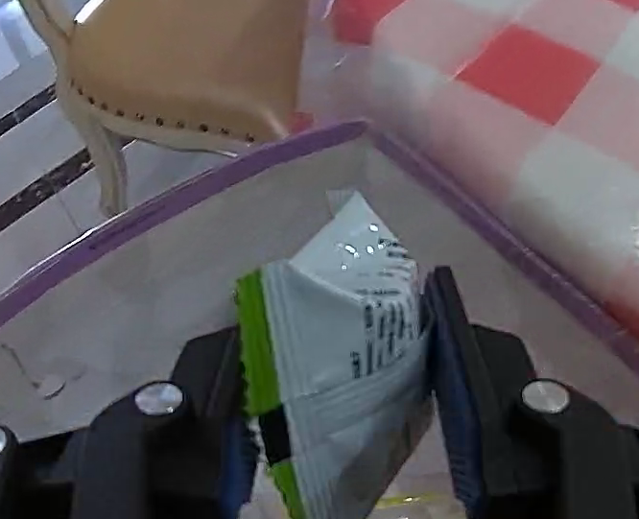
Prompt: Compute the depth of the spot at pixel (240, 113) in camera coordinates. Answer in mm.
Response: 720 millimeters

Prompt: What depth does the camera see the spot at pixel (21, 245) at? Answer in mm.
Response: 1263 millimeters

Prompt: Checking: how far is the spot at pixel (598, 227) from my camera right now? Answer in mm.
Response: 213 millimeters

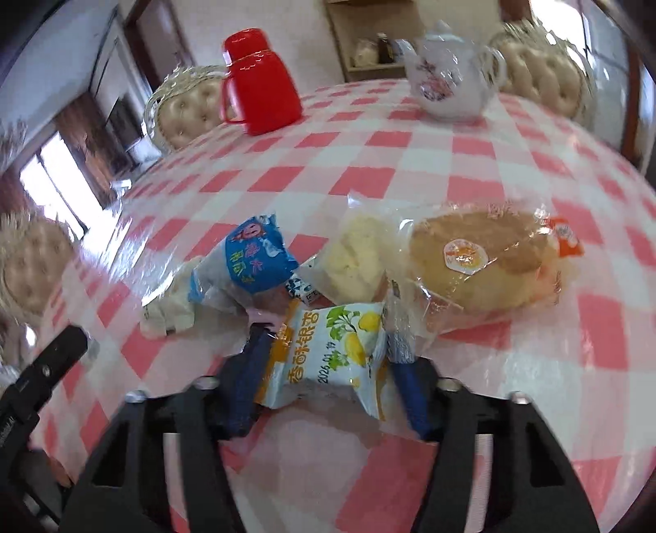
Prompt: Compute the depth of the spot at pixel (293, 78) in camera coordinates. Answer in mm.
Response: 957 millimeters

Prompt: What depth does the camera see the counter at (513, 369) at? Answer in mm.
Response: 100 millimeters

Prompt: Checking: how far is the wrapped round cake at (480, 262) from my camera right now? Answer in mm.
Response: 99 millimeters

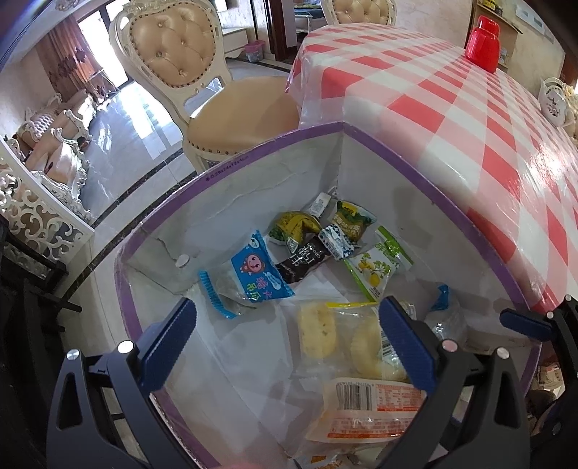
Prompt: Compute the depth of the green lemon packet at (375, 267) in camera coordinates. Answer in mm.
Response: 218 millimeters

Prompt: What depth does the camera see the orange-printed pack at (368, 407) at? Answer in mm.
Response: 118 millimeters

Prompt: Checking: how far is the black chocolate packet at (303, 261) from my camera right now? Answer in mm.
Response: 226 millimeters

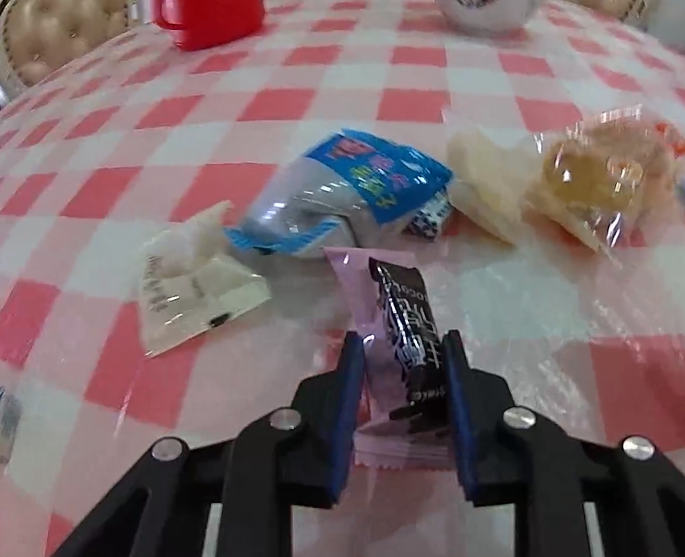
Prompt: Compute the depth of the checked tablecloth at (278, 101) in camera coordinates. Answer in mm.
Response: 301 millimeters

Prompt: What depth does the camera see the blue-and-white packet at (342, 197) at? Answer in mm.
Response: 156 millimeters

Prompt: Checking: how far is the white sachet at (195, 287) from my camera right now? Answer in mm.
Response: 163 millimeters

